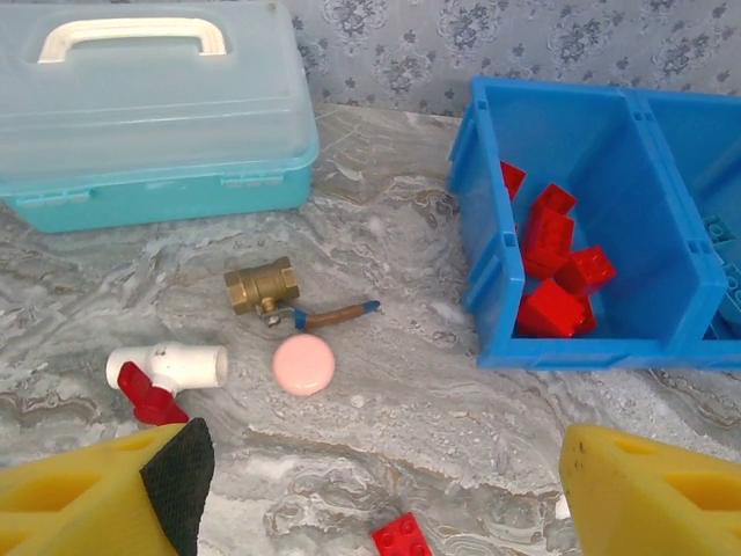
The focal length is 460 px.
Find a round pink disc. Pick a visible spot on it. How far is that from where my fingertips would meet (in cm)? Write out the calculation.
Where the fingertips would meet: pixel (382, 449), depth ≈ 9.3 cm
Round pink disc: pixel (305, 358), depth ≈ 35.8 cm
Forward = object depth − fingertip depth = 35.8 − 9.3 = 26.5 cm
Right of the fingertips ≈ -5.7 cm
Down from the fingertips ≈ 2.8 cm
Straight-line distance = √(forward² + right² + down²) = √(26.5² + (-5.7)² + 2.8²) = 27.3 cm
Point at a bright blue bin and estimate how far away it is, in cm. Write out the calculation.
Position in the image: (587, 139)
Opposite edges: (584, 86), (591, 368)
Apparent span = √((591 − 584)² + (368 − 86)²) = 282 px
Physical span ≈ 24.7 cm
Distance from the camera = focal length × physical span ÷ apparent span = 460 × 24.7 ÷ 282 = 40.3 cm
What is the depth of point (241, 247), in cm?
42.2
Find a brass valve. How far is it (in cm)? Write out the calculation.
Position in the image: (258, 289)
Opposite edges: (232, 304), (297, 285)
Apparent span = √((297 − 232)² + (304 − 285)²) = 68 px
Physical span ≈ 5.3 cm
Distance from the camera = focal length × physical span ÷ apparent span = 460 × 5.3 ÷ 68 = 35.9 cm
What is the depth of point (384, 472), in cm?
34.3
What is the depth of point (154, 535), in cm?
7.3
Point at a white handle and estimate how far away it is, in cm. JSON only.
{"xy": [71, 34], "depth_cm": 35.2}
